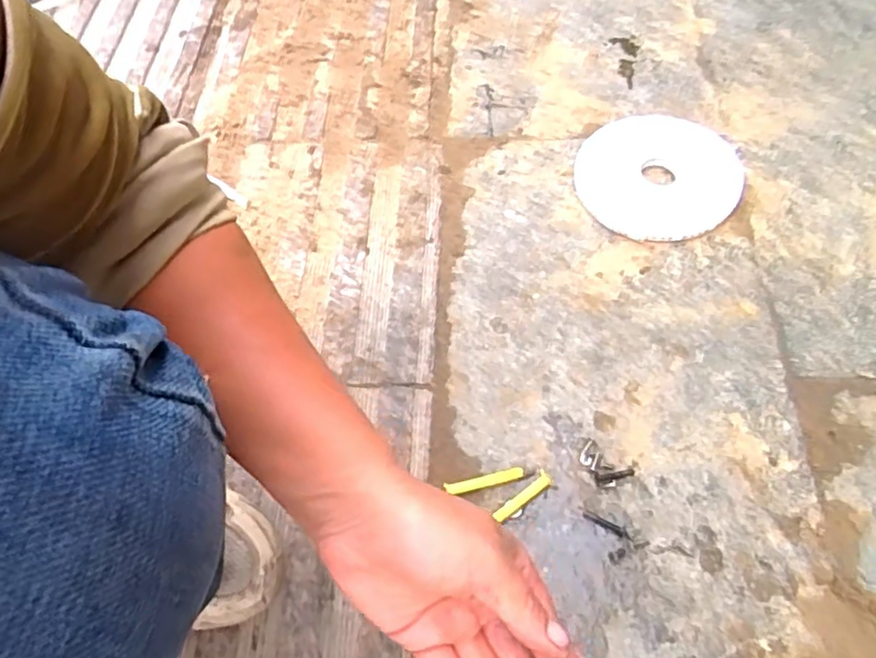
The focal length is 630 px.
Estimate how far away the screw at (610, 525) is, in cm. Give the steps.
Edge pixels: (582, 514), (631, 538)
Physical size ~ 4.3 cm
Size in pixels = sqrt((631 - 582)**2 + (538 - 514)**2) = 55 px
Depth = focal length * physical size / size in pixels = 630 * 4.3 / 55 = 49.3 cm
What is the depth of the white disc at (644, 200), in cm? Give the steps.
Edge pixels: (572, 178), (745, 177)
Physical size ~ 18.5 cm
Size in pixels = sqrt((745 - 572)**2 + (178 - 177)**2) = 173 px
Depth = focal length * physical size / size in pixels = 630 * 18.5 / 173 = 67.4 cm
